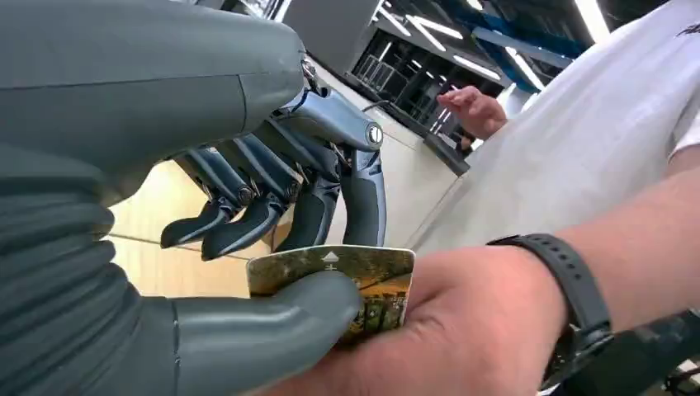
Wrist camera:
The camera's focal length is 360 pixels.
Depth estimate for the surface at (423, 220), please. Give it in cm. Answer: 56.0
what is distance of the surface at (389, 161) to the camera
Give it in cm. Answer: 46.6
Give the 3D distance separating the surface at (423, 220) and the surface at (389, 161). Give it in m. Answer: 0.140
